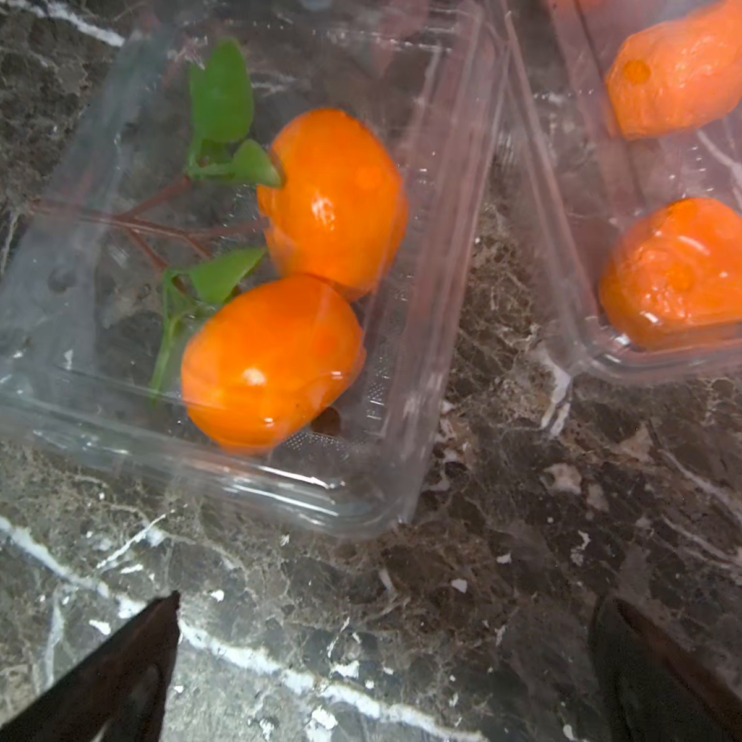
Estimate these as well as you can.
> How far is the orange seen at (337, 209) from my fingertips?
12.5 cm
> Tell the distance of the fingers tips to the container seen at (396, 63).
25.3 cm
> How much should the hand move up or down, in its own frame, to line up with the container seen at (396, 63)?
13.2 cm up
